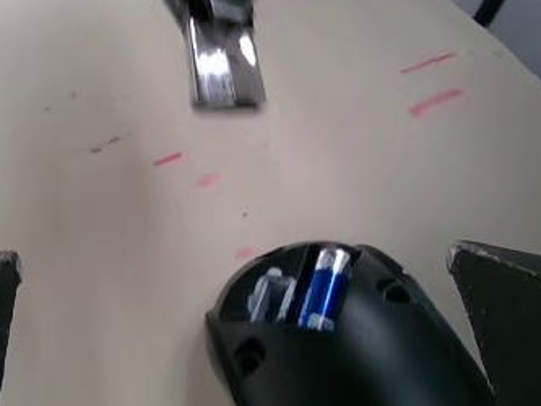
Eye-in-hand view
[request] Estimate the camera's range to point (153, 135). I need it in inches. Number only.
[reply] 10.0
[request] In terms of depth, which comes first from the camera: the battery located at (322, 286) or point (101, 159)?
[reply] battery located at (322, 286)
[request] Point (402, 69) or point (130, 246): which one is farther away from the camera?
[reply] point (402, 69)
[request] Need to know how much deeper point (44, 202) is than point (467, 275). I need it in inches. Number only.
[reply] 5.3
[request] What's the depth of point (402, 348) in this frame in inches? Number only.
[reply] 6.3
